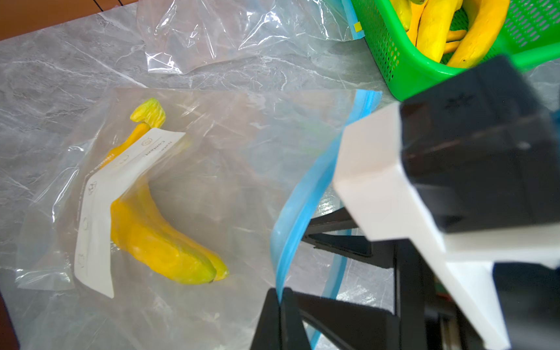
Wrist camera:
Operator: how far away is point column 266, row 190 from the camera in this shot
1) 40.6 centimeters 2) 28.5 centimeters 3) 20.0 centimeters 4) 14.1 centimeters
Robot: 2)
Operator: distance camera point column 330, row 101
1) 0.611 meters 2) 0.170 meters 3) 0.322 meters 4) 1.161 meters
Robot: 3)
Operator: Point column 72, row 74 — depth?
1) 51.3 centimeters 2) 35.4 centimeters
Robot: 2)
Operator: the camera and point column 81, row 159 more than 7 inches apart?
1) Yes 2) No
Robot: 1)
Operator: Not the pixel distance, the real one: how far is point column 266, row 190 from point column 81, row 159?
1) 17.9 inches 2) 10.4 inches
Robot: 2)
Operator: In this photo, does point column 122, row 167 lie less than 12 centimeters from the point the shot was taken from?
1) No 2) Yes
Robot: 1)
